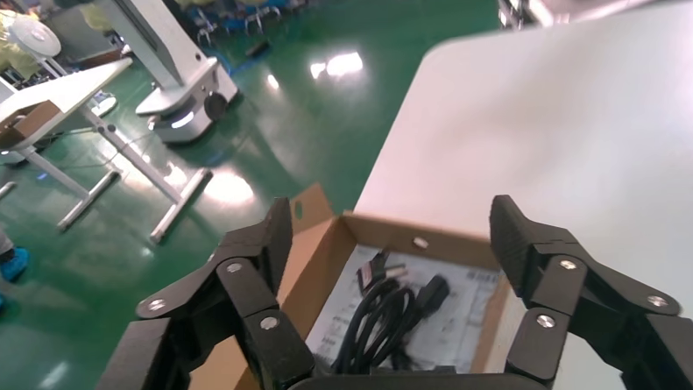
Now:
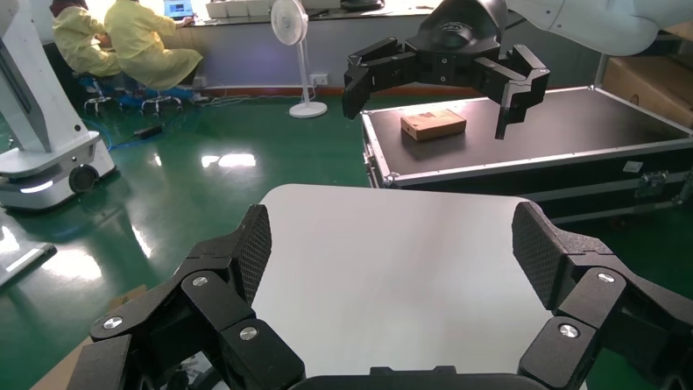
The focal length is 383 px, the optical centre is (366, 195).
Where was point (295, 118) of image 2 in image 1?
[398, 0]
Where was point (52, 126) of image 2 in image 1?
[177, 59]
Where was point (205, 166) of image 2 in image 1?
[315, 75]
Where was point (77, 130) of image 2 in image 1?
[198, 59]
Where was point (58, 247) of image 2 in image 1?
[213, 171]
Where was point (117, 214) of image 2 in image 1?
[251, 134]
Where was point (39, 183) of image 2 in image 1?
[183, 116]
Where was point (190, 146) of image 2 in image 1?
[298, 57]
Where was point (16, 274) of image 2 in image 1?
[189, 198]
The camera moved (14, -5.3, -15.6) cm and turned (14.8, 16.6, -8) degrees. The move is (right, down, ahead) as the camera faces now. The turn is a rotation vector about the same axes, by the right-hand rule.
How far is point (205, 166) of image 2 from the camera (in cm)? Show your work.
Match in image 1: (315, 75)
Lens distortion: small
With the camera's turn undone = (315, 75) rotated by (-14.8, -16.6, 8) degrees = (211, 159)
Shift in y = 159 - 166 = -7 px, too small to triangulate
Estimated depth ≈ 269.9 cm
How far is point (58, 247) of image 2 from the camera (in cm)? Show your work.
Match in image 1: (213, 171)
Lens distortion: small
With the camera's turn undone = (213, 171) rotated by (-14.8, -16.6, 8) degrees = (58, 242)
Shift in y = 242 - 247 = -5 px, too small to triangulate
Estimated depth ≈ 195.6 cm
